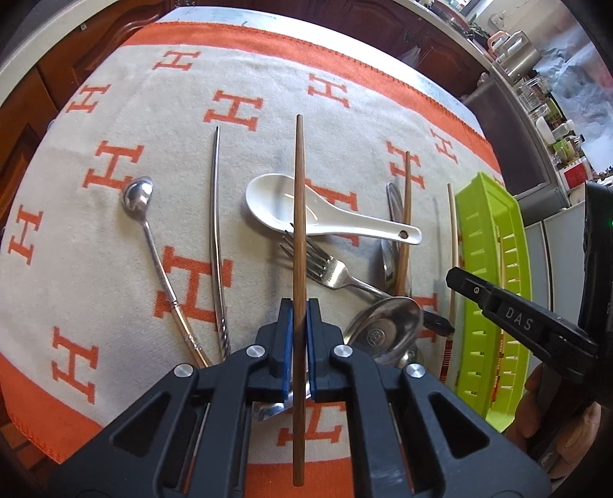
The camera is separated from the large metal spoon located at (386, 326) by 144 mm.
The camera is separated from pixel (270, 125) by 179 mm.
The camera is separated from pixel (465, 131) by 308 mm.
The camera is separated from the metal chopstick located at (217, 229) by 141 mm.
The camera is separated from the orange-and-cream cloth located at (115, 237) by 120 mm.
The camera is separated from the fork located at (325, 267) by 157 mm.
